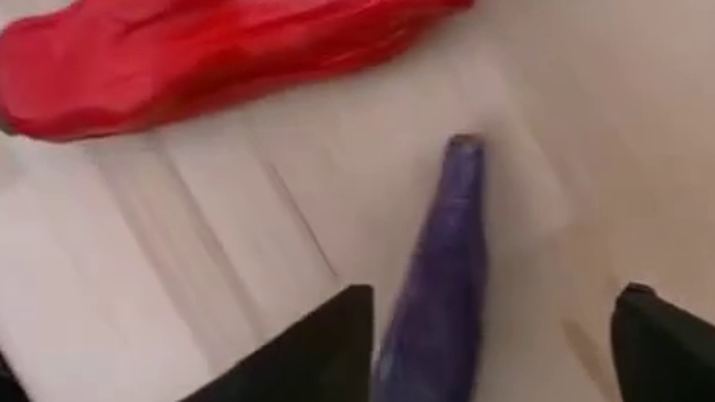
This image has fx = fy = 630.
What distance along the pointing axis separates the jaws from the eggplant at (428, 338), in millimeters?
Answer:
approx. 36mm
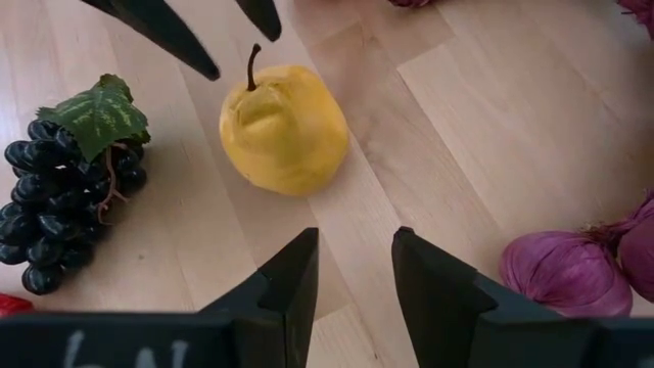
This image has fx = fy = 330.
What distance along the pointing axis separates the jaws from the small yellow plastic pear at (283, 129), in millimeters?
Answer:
approx. 73mm
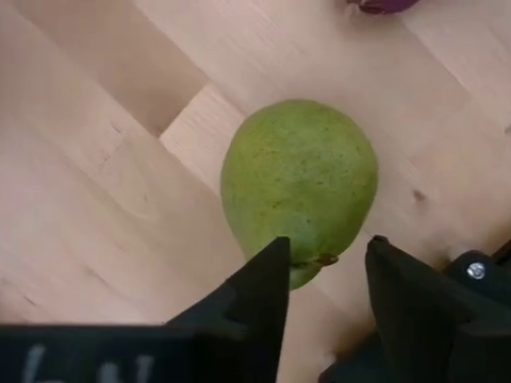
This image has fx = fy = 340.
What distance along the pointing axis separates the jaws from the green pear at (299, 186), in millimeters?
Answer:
approx. 16mm
